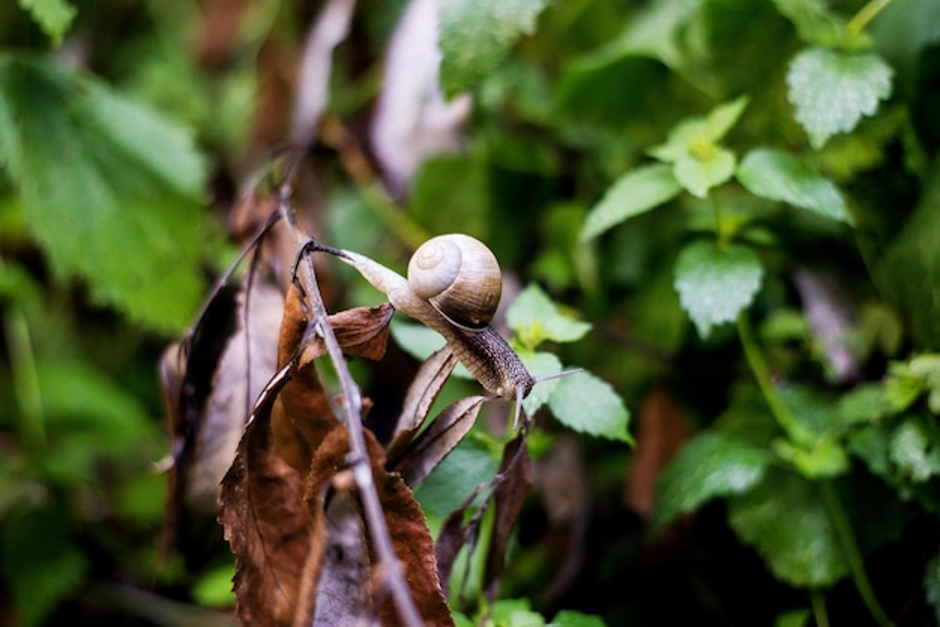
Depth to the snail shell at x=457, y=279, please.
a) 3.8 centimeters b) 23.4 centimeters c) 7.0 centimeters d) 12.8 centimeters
b
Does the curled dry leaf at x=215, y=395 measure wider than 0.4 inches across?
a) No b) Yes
b
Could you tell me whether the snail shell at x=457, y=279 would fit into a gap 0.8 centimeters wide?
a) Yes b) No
b
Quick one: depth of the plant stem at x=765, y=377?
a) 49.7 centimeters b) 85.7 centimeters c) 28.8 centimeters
c
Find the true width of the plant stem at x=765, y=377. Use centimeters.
0.3 centimeters.
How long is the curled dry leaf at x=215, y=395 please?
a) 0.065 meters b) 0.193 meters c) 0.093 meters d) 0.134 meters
a
